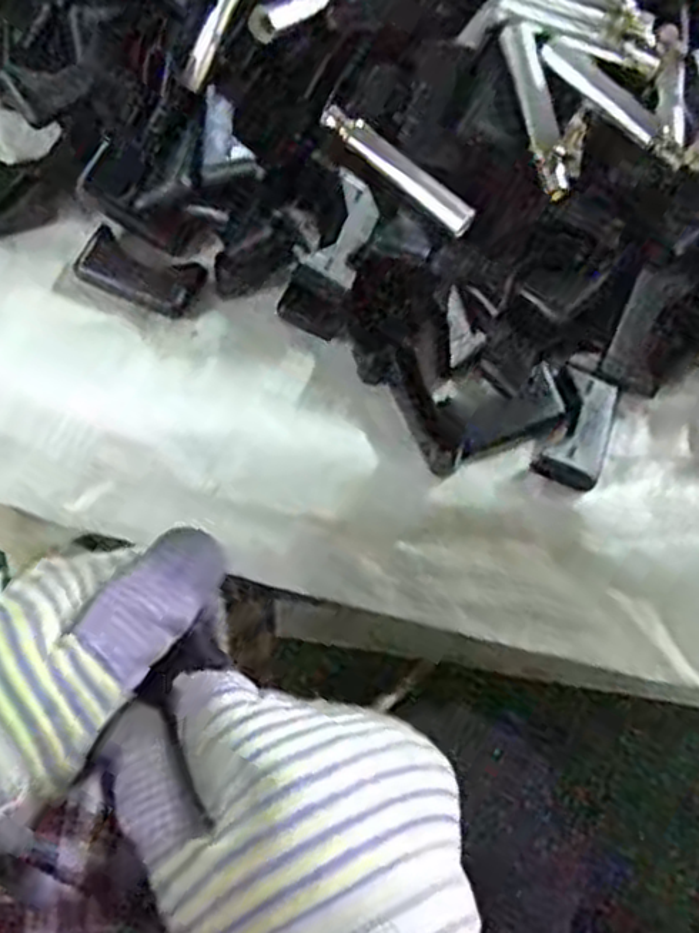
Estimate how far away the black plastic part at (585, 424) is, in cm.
42.3
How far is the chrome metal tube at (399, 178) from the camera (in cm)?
42.1
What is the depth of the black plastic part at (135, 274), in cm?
45.2
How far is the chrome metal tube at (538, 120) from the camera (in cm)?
42.2
